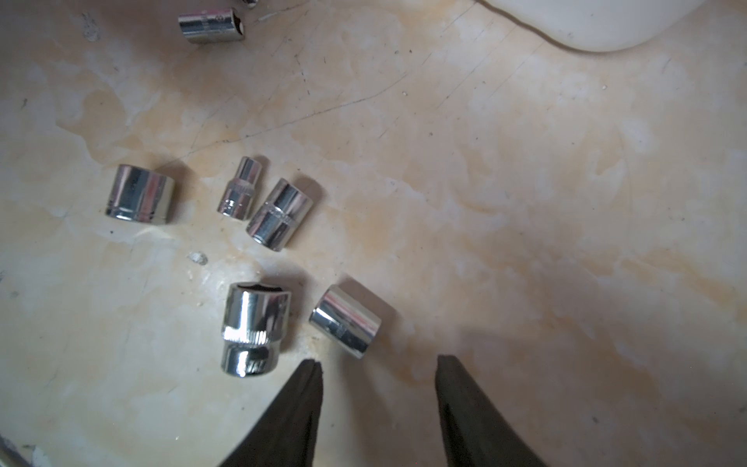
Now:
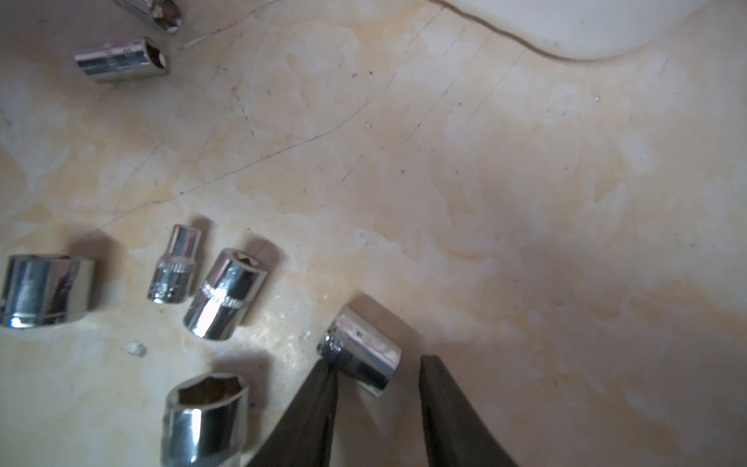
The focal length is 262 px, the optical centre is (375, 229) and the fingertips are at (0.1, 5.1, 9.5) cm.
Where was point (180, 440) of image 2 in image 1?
[239, 315]
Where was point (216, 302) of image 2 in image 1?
[275, 215]
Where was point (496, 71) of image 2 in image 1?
[517, 57]
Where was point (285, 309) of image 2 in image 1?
[323, 238]
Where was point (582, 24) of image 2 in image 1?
[591, 18]
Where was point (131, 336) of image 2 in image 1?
[196, 247]
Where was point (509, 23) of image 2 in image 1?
[530, 17]
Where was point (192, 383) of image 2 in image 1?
[246, 284]
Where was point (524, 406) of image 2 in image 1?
[522, 342]
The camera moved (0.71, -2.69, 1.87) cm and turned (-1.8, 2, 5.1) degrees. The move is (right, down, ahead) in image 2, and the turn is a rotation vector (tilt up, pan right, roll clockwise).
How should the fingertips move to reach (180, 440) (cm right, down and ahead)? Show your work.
In image 1: (239, 315)
Lens distortion: small
With the camera's turn undone = (239, 315) rotated by (1.8, -2, -5.1) degrees = (237, 320)
Shift in y = 320 - 440 = -120 px
Pixels from centre = 320 - 229 = 91 px
Depth = (focal length * move down - pixels from centre * move ahead) / shift = (262 * (-2.69) - 91 * 1.87) / (-120) = (-704.78 - 170.17) / (-120) = -874.95 / (-120) = 7.3 cm
Right of the camera: about -5.5 cm
Down from the camera: about 5.5 cm
Offset = (right, down, depth) - fingertips = (-5.5, 5.5, 7.3) - (0.1, 5.1, 9.5) = (-5.6, 0.4, -2.2) cm
Is that point where the fingertips would close? no
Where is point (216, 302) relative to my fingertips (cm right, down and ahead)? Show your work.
In image 1: (275, 215)
Lens distortion: small
With the camera's turn undone = (275, 215) rotated by (1.8, -2, -5.1) degrees = (263, 216)
Shift in y = 216 - 302 = -86 px
Pixels from centre = 216 - 229 = -13 px
Depth = (focal length * move down - pixels from centre * move ahead) / shift = (262 * (-2.69) - (-13) * 1.87) / (-86) = (-704.78 - (-24.31)) / (-86) = -680.47 / (-86) = 7.9 cm
Right of the camera = (x - centre x) * depth / focal length = (216 - 375) * 7.9 / 262 = -4.8 cm
Down from the camera = (y - centre y) * depth / focal length = (302 - 229) * 7.9 / 262 = 2.2 cm
Offset = (right, down, depth) - fingertips = (-4.8, 2.2, 7.9) - (0.1, 5.1, 9.5) = (-4.9, -2.9, -1.6) cm
Is that point where the fingertips would close? no
